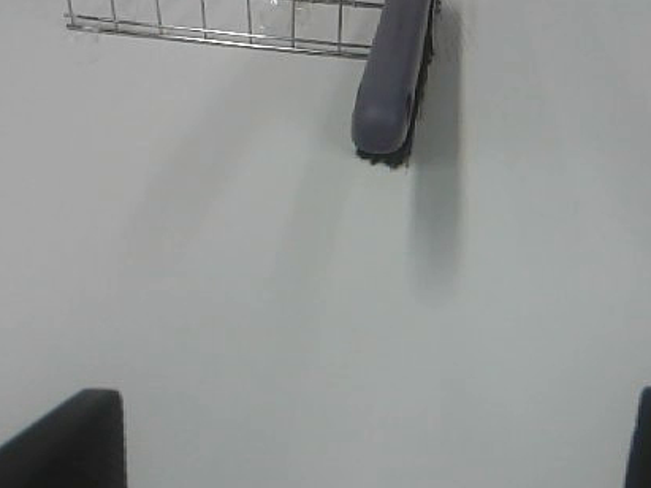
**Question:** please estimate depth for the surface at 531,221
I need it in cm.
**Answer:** approx. 51.0 cm

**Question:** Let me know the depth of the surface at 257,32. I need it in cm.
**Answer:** approx. 66.2 cm

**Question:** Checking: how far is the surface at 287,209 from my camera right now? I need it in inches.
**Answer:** approx. 20.4 in

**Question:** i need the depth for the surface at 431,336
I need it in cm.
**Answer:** approx. 44.6 cm

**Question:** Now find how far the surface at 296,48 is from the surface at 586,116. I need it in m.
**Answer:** approx. 0.237 m

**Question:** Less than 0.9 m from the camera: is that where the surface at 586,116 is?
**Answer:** yes

